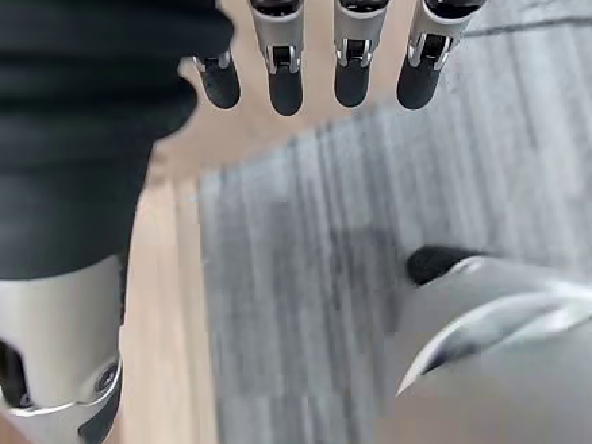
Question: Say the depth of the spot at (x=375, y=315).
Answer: It's 59.9 centimetres away.

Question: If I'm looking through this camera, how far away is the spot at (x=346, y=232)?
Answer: 61.7 centimetres or so.

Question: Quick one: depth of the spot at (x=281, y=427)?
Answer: 61.5 centimetres or so.

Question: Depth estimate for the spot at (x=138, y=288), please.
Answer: 61.9 centimetres from the camera.

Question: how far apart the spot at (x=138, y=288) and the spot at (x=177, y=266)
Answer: They're about 6.9 centimetres apart.

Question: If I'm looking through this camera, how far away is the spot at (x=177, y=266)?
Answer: The camera is 61.0 centimetres from the spot at (x=177, y=266).

